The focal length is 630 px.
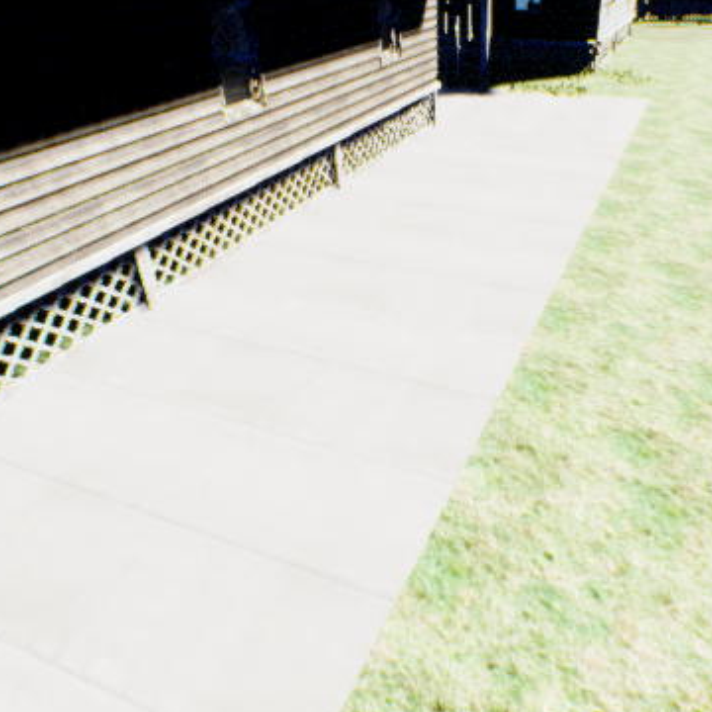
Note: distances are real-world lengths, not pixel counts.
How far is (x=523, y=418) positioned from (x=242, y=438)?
9.28 feet

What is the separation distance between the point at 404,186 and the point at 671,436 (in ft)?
26.0

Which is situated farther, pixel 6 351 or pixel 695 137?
pixel 695 137

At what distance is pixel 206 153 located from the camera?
912 centimetres

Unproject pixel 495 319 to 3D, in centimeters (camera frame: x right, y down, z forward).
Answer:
(183, -49, 799)

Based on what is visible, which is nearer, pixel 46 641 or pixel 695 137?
pixel 46 641

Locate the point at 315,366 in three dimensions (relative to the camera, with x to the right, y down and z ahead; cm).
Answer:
(-42, 9, 751)

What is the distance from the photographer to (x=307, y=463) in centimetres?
623

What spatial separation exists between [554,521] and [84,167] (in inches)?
249

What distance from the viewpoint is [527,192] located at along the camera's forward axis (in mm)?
11626

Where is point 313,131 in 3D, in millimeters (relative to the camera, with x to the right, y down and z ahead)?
(-715, -4054, 11233)

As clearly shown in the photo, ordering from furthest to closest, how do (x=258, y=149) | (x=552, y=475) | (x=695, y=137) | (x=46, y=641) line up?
(x=695, y=137) > (x=258, y=149) > (x=552, y=475) > (x=46, y=641)

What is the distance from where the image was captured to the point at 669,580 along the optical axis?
4735 mm

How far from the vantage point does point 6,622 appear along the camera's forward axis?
5.25m

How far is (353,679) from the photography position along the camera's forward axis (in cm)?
450

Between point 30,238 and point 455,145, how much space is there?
10033 millimetres

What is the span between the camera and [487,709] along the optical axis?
13.8ft

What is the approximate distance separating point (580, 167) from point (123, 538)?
1109 cm

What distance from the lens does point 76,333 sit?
8146 millimetres

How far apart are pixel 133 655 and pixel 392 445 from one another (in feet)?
8.62

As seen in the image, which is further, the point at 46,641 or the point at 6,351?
the point at 6,351

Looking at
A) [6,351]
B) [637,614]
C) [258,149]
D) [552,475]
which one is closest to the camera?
[637,614]

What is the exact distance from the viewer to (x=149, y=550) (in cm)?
562
